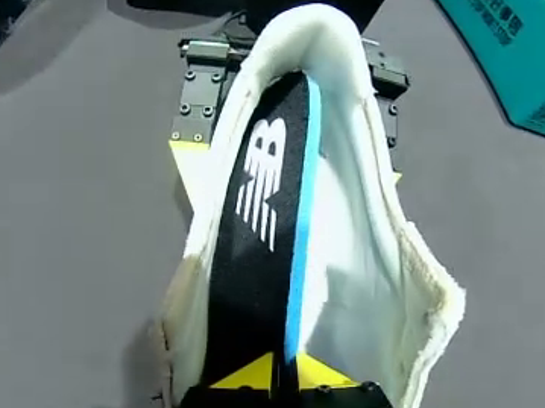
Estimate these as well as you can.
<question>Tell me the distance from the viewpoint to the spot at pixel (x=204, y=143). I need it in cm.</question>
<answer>15</answer>
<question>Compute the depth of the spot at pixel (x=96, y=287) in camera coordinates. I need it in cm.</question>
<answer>17</answer>
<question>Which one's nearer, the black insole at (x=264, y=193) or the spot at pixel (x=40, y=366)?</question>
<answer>black insole at (x=264, y=193)</answer>
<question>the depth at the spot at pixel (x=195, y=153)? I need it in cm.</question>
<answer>15</answer>
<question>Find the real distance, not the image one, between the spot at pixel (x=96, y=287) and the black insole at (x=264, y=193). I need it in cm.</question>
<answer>13</answer>
